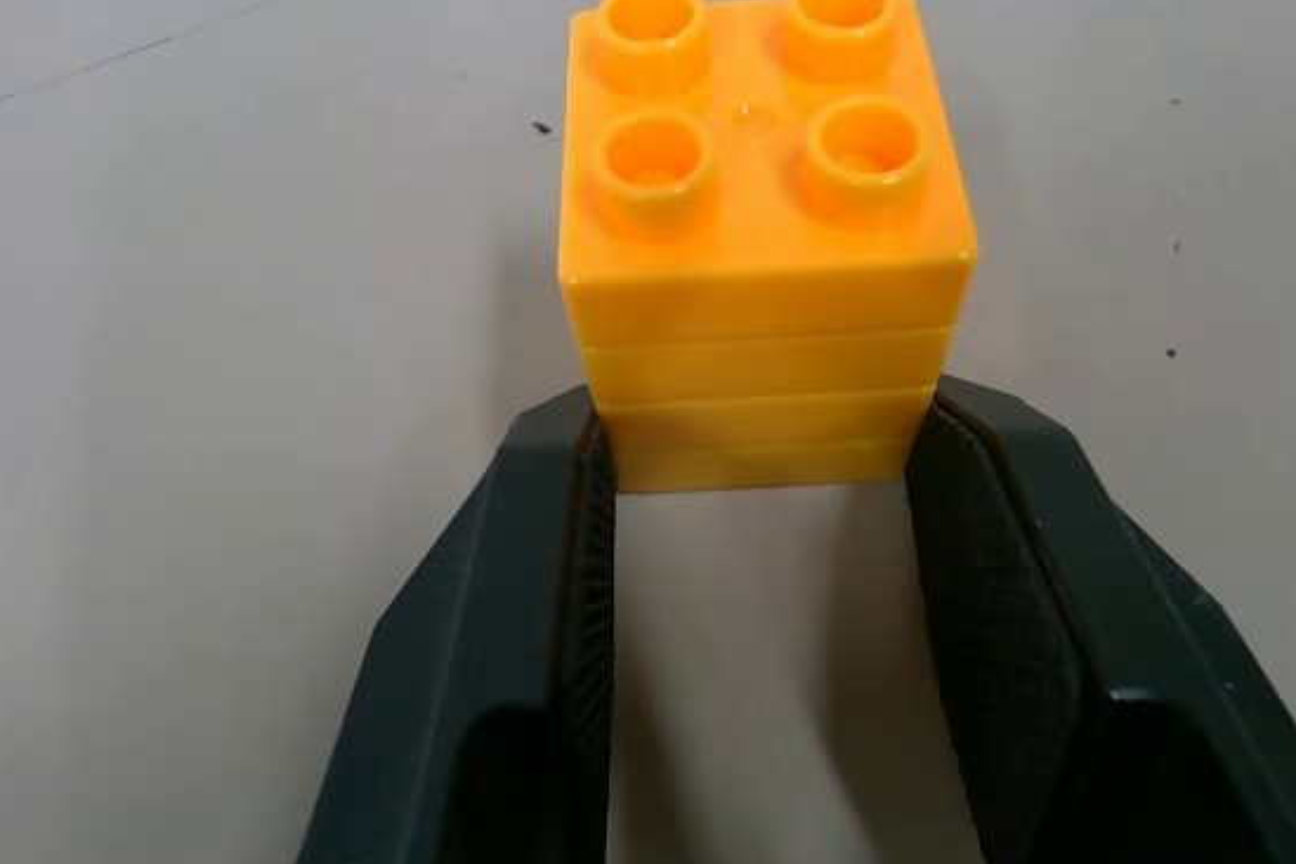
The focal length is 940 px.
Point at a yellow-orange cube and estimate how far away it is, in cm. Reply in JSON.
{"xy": [766, 239], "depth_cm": 7.4}
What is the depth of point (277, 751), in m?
0.088
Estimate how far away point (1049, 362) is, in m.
0.104
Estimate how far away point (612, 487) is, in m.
0.096
